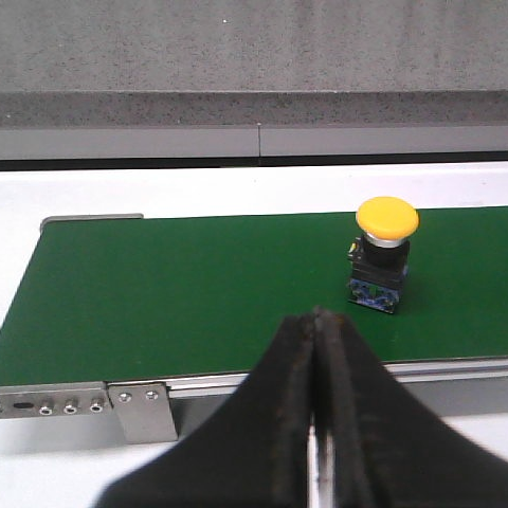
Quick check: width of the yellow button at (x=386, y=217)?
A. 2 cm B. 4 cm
B. 4 cm

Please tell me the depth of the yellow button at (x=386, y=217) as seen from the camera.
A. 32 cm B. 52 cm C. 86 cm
A. 32 cm

